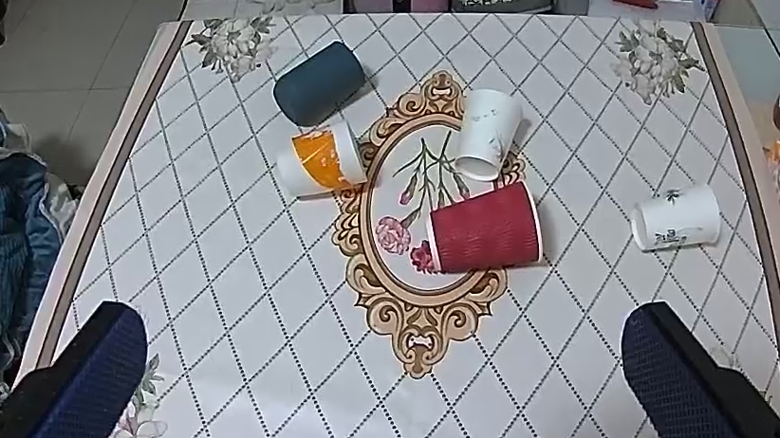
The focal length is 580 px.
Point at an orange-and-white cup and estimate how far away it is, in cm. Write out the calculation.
Position in the image: (321, 160)
Endpoints: (281, 180), (357, 147)
Span in the image = √((357 − 281)² + (180 − 147)²) = 83 px
Real span ≈ 9.3 cm
Depth = focal length × real span ÷ span in the image = 580 × 9.3 ÷ 83 = 65.0 cm
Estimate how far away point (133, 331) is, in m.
0.104
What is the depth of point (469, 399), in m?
0.513
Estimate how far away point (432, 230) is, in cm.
57.0
